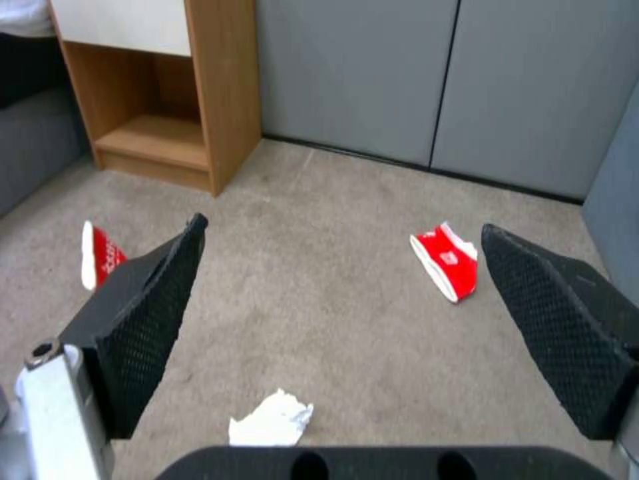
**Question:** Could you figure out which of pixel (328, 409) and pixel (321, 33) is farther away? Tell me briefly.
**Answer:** Seen from the camera, of pixel (328, 409) and pixel (321, 33) the further one is pixel (321, 33).

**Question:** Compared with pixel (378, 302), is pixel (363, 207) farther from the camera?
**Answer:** yep

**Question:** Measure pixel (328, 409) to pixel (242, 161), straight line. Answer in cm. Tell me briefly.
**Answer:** Going straight from pixel (328, 409) to pixel (242, 161) covers 66.9 cm.

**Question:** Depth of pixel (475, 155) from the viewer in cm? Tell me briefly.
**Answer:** From where the picture was taken, pixel (475, 155) is about 92.0 cm away.

